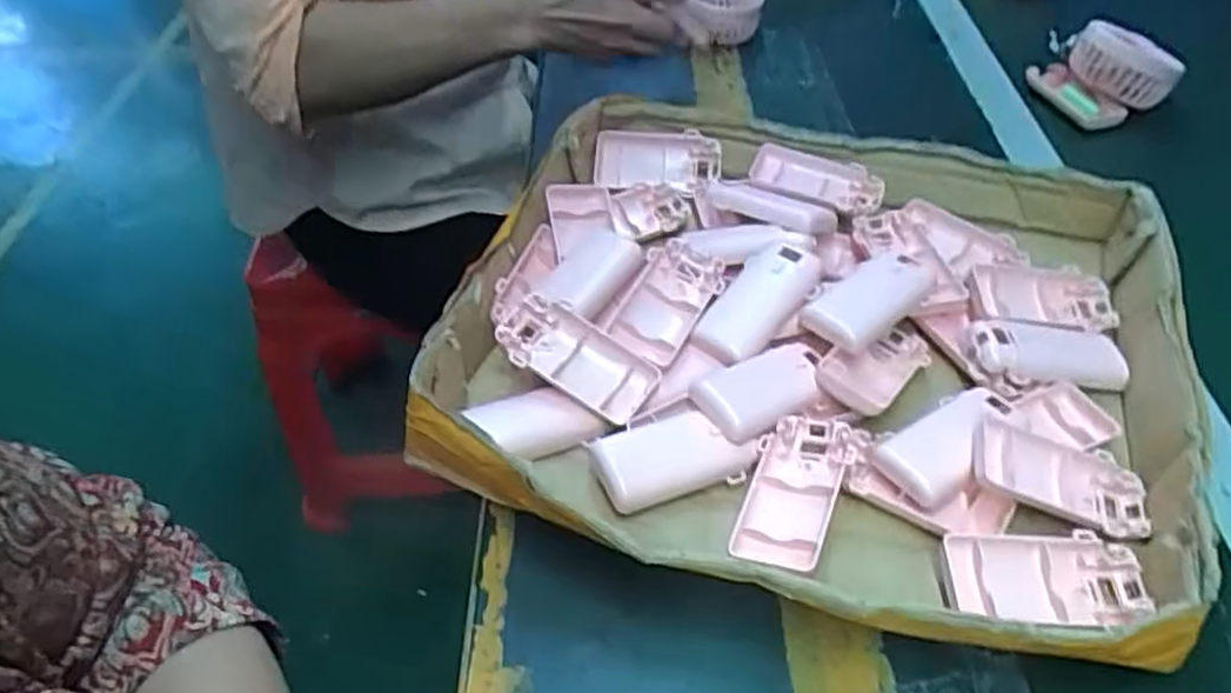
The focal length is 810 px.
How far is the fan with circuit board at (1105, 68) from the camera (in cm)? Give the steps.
Endpoints: (1050, 32), (1156, 106)
Actual span ≈ 11.4 cm
Span in pixels = sqrt((1156 - 1050)^2 + (106 - 32)^2) = 129 px
Depth = focal length * actual span / span in pixels = 810 * 11.4 / 129 = 71.6 cm
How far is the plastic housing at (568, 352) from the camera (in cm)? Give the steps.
Endpoints: (507, 314), (646, 400)
Actual span ≈ 9.5 cm
Span in pixels = sqrt((646 - 507)^2 + (400 - 314)^2) = 163 px
Depth = focal length * actual span / span in pixels = 810 * 9.5 / 163 = 47.2 cm
